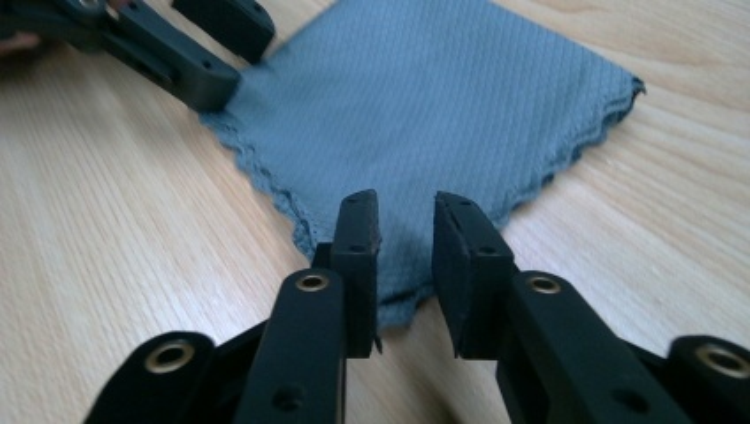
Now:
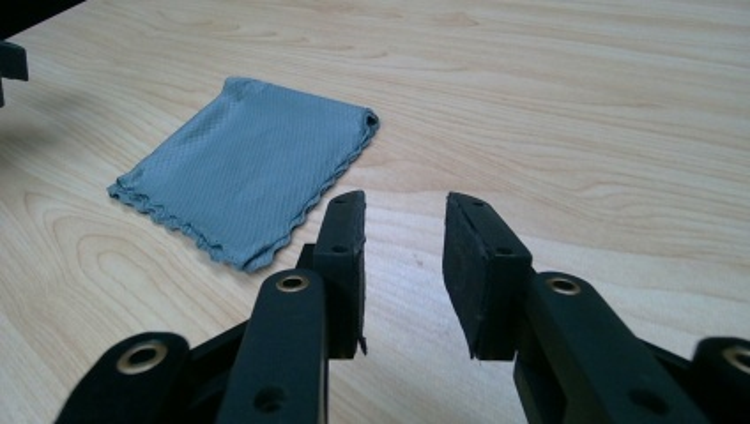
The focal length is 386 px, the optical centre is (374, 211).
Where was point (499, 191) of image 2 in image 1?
out of view
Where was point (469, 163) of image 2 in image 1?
out of view
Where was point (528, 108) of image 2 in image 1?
out of view
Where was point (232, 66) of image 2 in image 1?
out of view
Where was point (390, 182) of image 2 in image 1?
[714, 93]
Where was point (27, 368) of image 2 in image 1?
[209, 203]
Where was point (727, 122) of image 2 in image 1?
out of view
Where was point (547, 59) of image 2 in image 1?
out of view
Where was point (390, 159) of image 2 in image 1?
[710, 61]
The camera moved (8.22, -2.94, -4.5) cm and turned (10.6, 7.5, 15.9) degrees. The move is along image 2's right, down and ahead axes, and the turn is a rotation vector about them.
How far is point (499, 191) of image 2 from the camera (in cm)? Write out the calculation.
Same point in image 1: out of view, so can't triangulate
Depth ≈ 18.9 cm
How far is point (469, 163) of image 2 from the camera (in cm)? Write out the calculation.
Same point in image 1: out of view, so can't triangulate
Depth ≈ 20.5 cm
